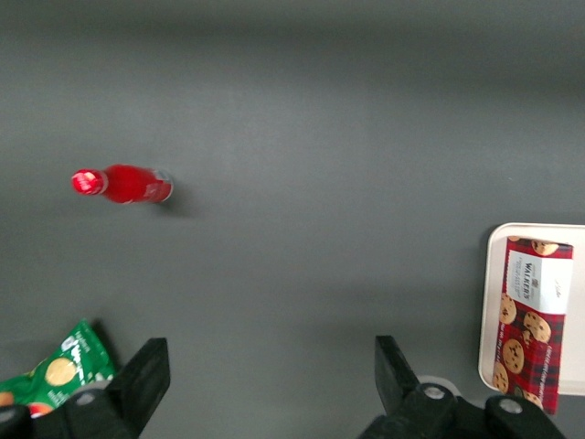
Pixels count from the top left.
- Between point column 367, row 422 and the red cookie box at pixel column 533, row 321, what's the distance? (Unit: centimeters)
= 32
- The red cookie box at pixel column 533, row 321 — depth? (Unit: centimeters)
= 47
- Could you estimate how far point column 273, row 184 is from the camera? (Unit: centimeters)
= 57
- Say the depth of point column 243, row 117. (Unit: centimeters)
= 56
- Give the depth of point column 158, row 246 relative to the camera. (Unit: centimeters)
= 59
